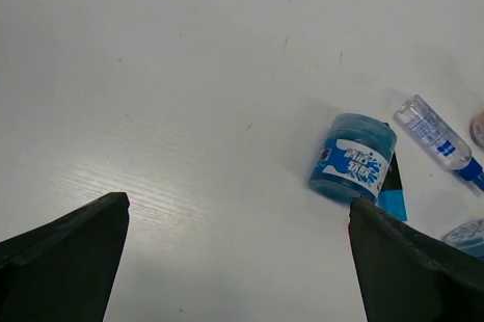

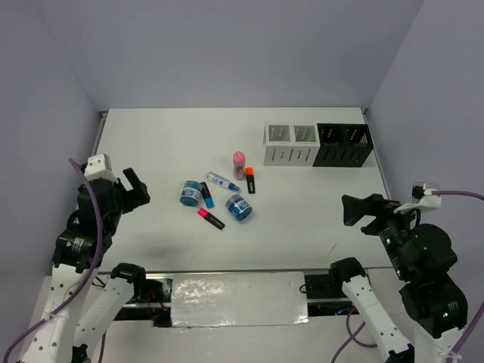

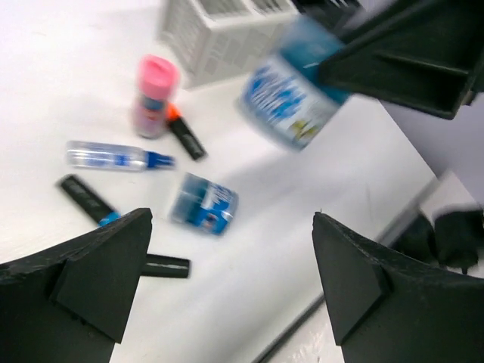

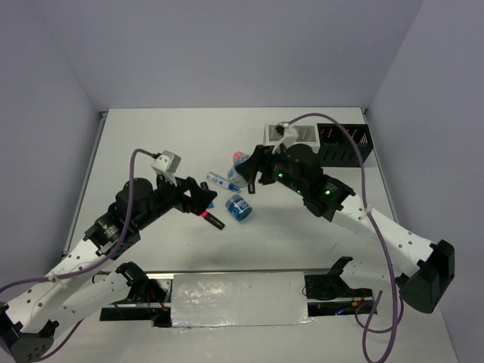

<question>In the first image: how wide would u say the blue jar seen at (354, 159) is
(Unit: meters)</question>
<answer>0.06</answer>
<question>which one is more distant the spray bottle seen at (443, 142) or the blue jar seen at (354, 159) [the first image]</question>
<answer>spray bottle</answer>
